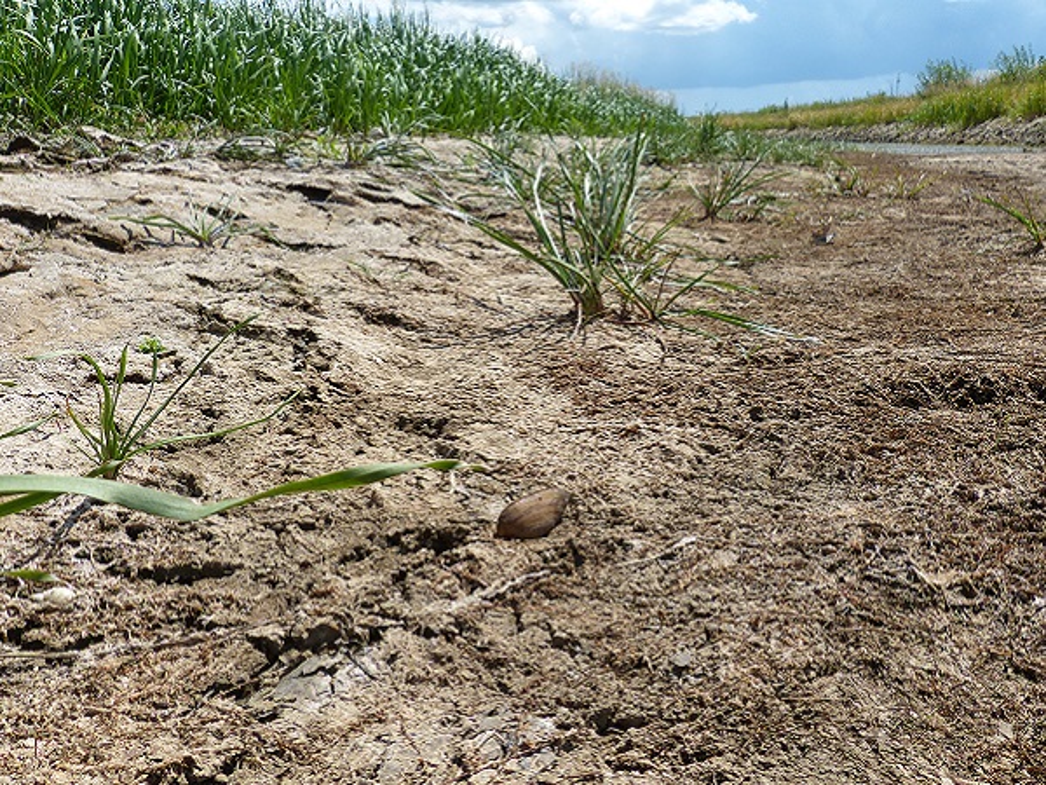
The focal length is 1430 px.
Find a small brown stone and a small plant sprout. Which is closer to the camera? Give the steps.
Small brown stone: at (532, 515), depth ≈ 93.3 cm
Small plant sprout: at (600, 232), depth ≈ 137.8 cm
Comparison: 93.3 < 137.8
Answer: small brown stone
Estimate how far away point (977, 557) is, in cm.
90.2
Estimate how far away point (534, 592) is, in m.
0.886
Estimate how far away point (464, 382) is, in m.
1.110
